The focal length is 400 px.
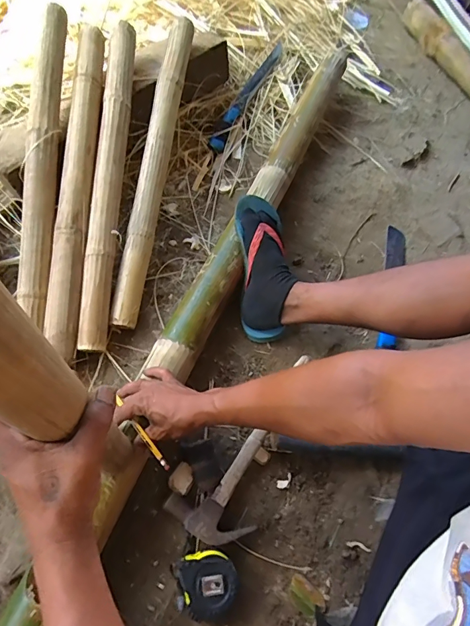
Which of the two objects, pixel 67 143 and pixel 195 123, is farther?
pixel 195 123

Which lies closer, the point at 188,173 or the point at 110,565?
the point at 110,565

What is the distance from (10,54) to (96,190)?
2.111ft

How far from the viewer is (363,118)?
1.10m

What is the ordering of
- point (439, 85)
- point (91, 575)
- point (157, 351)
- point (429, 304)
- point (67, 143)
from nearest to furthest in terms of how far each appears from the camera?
point (91, 575) → point (429, 304) → point (157, 351) → point (67, 143) → point (439, 85)

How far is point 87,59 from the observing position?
2.479 feet

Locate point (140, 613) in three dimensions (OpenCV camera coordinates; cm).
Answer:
(-12.8, 40.8, 53.7)

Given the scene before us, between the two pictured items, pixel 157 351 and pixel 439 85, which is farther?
pixel 439 85

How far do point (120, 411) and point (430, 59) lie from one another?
4.753 ft

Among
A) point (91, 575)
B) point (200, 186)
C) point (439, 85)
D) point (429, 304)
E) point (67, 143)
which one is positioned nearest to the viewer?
point (91, 575)

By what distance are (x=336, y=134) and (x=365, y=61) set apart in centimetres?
34.0

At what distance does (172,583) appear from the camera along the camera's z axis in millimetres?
559

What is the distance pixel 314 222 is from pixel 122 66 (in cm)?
50.2

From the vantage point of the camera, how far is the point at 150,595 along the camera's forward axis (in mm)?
550

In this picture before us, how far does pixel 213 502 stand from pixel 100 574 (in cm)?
32.2

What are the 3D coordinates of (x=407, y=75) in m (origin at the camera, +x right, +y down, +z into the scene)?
(0.540, -0.744, 1.241)

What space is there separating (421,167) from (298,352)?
685 millimetres

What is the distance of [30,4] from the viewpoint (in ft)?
3.55

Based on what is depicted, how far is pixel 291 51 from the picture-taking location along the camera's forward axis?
1112mm

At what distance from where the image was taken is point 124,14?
3.396 feet

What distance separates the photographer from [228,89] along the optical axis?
1.02m

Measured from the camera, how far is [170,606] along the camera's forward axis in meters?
0.55

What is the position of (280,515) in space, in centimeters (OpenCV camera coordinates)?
(7.1, 31.7, 61.9)
